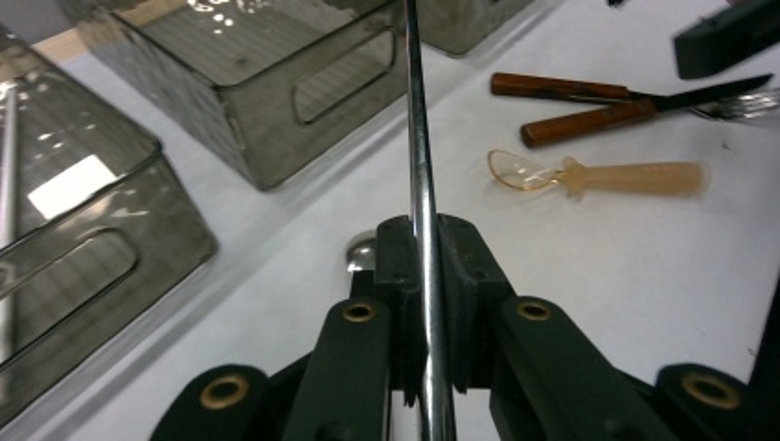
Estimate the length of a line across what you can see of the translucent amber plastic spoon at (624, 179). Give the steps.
True size ≈ 12.1 cm
Opposite edges: (492, 171), (704, 184)
Apparent size = sqrt((704 - 492)^2 + (184 - 171)^2) = 212 px
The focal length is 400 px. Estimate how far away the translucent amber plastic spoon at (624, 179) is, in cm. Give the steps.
Depth = focal length * true size / apparent size = 400 * 12.1 / 212 = 22.8 cm
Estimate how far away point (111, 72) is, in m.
0.323
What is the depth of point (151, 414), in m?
0.171
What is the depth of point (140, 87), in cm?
28.9
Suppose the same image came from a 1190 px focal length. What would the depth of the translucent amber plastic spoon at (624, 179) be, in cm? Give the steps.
Depth = focal length * true size / apparent size = 1190 * 12.1 / 212 = 67.9 cm
